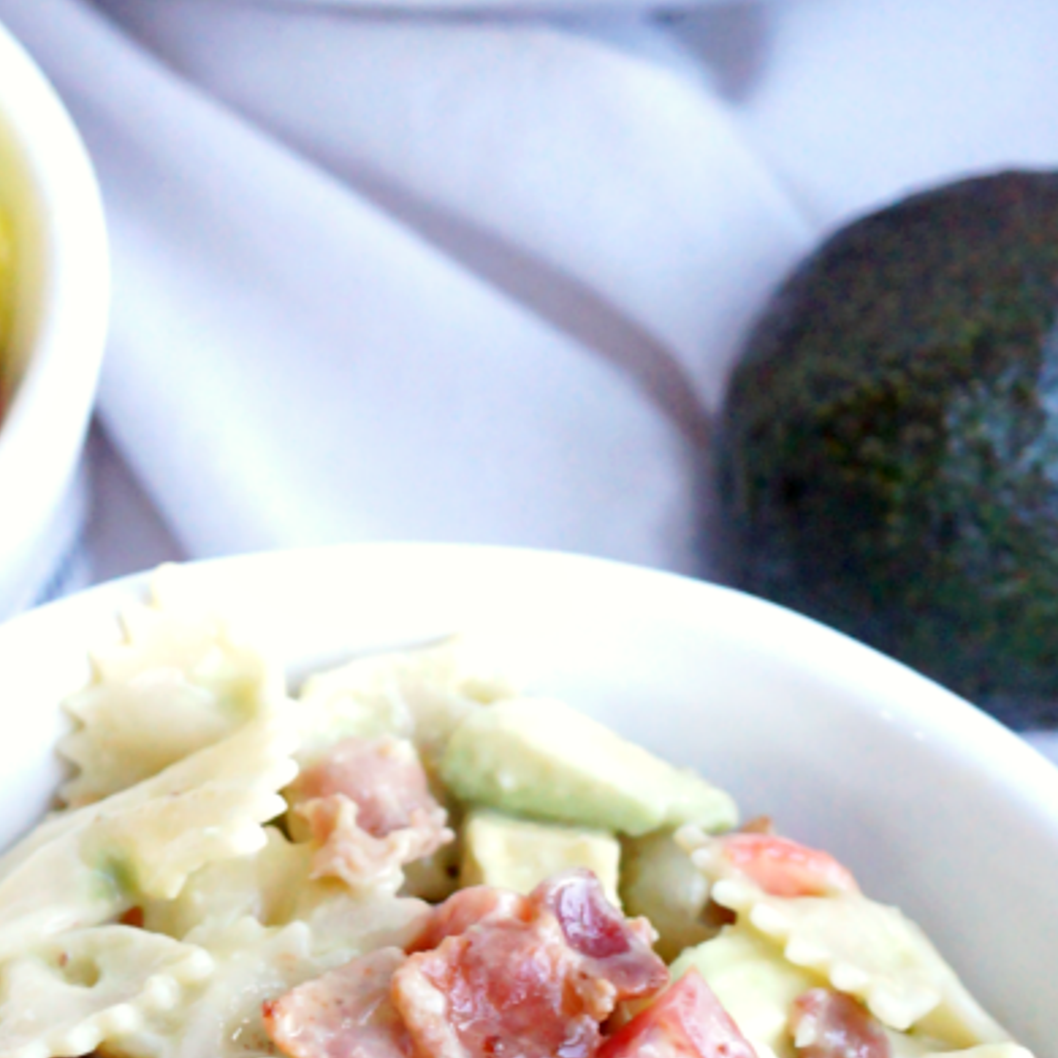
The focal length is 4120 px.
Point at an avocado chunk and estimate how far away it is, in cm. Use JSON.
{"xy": [571, 771], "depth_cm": 37.9}
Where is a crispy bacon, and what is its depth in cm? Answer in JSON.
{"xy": [522, 996], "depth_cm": 35.8}
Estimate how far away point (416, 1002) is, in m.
0.356
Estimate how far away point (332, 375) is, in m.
0.493
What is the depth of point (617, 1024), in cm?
35.8
